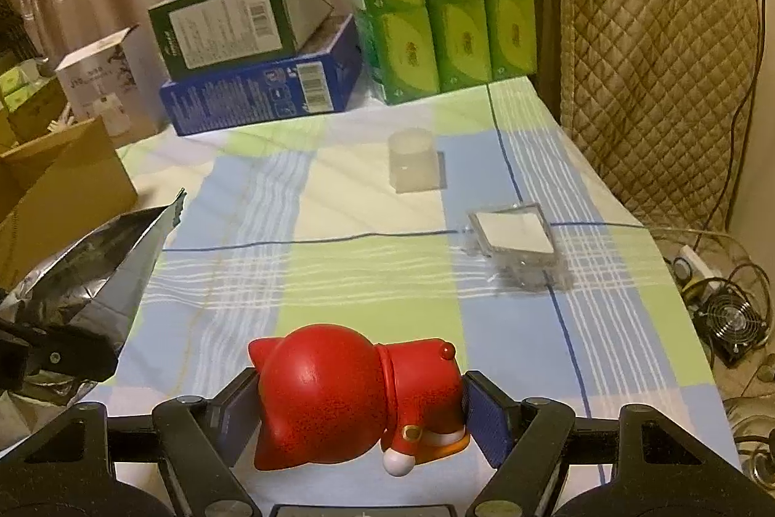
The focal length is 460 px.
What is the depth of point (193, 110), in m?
0.638
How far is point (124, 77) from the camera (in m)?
0.623
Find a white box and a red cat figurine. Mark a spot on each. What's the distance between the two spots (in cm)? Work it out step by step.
White box: pixel (116, 77), depth: about 61.9 cm
Red cat figurine: pixel (334, 392), depth: about 11.3 cm
Gap across the image: about 51.8 cm
Depth gap = 61.9 - 11.3 = 50.6 cm
Straight-line distance = sqrt(gap across the image^2 + depth gap^2) = sqrt(51.8^2 + 50.6^2) = 72.4 cm
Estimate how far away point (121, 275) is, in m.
0.183
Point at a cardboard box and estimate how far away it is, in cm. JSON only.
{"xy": [307, 82], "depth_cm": 59.1}
